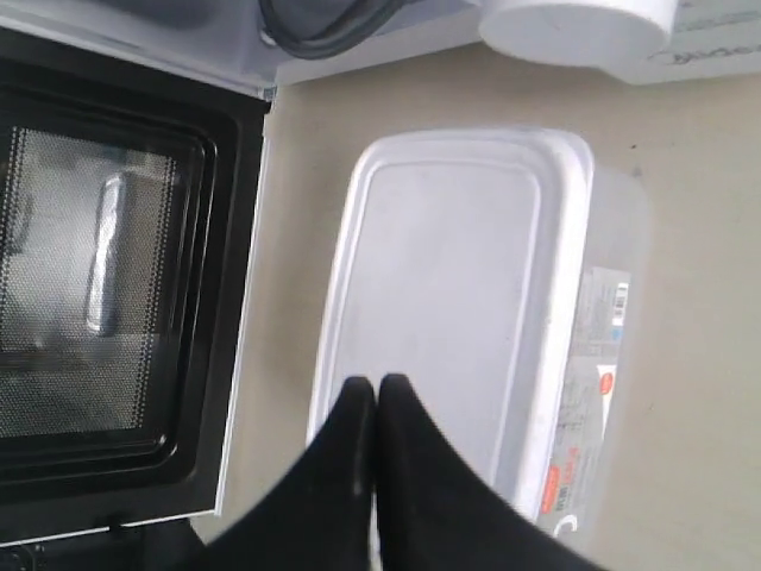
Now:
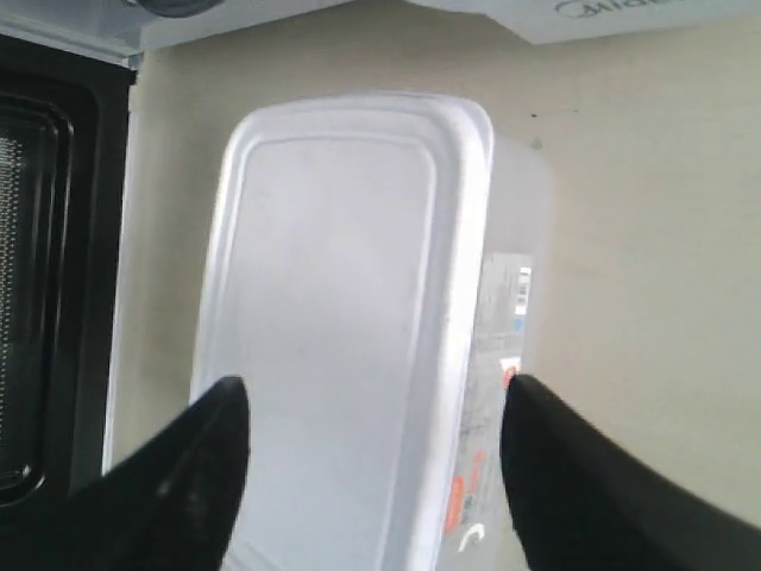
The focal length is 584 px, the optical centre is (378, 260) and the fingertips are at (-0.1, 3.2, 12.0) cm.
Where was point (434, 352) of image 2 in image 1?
[534, 351]
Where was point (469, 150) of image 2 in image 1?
[571, 176]
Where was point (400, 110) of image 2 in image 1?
[509, 140]
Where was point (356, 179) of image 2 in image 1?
[468, 199]
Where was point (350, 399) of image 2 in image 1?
[457, 389]
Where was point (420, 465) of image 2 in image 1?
[520, 448]
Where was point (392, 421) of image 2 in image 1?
[496, 409]
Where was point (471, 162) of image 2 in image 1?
[573, 187]
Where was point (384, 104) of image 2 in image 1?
[495, 135]
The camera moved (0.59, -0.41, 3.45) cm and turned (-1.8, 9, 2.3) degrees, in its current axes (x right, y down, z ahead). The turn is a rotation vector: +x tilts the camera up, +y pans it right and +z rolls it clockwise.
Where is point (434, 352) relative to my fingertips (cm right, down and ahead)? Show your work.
In image 1: (534, 351)
Lens distortion: small
Without the rotation = (534, 351) rotated by (1.8, -9, -2.3) degrees = (442, 326)
Disparity in y = 326 − 352 = -26 px
Pixels from centre = 326 − 260 = 66 px
Depth = (focal length × move down − pixels from centre × move ahead) / disparity = (584 × (-0.41) − 66 × 3.45) / (-26) = (-239.44 − 227.7) / (-26) = -467.14 / (-26) = 18.0 cm
Right of the camera = (x − centre x) × depth / focal length = (434 − 378) × 18.0 / 584 = 1.7 cm
Down from the camera = (y − centre y) × depth / focal length = (352 − 260) × 18.0 / 584 = 2.8 cm
Offset = (right, down, depth) − fingertips = (1.7, 2.8, 18.0) − (-0.1, 3.2, 12.0) = (1.8, -0.4, 6.0) cm
Between the fingers? no
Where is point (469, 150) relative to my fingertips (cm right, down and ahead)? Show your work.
In image 1: (571, 176)
Lens distortion: small
Without the rotation = (571, 176) rotated by (1.8, -9, -2.3) degrees = (471, 155)
Disparity in y = 155 − 150 = 5 px, too small to triangulate
Estimated depth ≈ 17.3 cm
Right of the camera = (x − centre x) × depth / focal length = (469 − 378) × 17.3 / 584 = 2.7 cm
Down from the camera = (y − centre y) × depth / focal length = (150 − 260) × 17.3 / 584 = -3.3 cm
Offset = (right, down, depth) − fingertips = (2.7, -3.3, 17.3) − (-0.1, 3.2, 12.0) = (2.8, -6.5, 5.3) cm
Between the fingers? no
